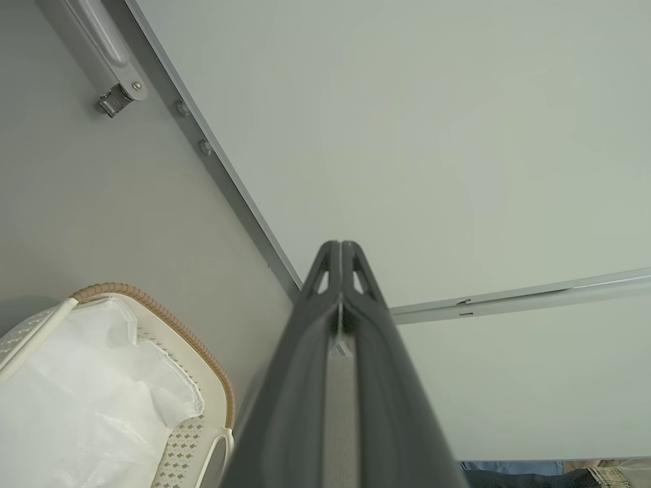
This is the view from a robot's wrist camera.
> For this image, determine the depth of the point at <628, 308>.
Roughly 76.1 cm.
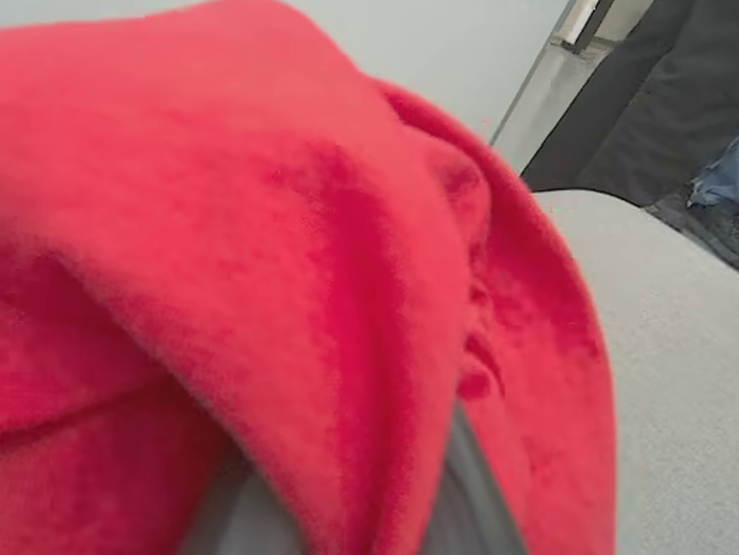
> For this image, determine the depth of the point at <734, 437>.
Roughly 52.8 cm.
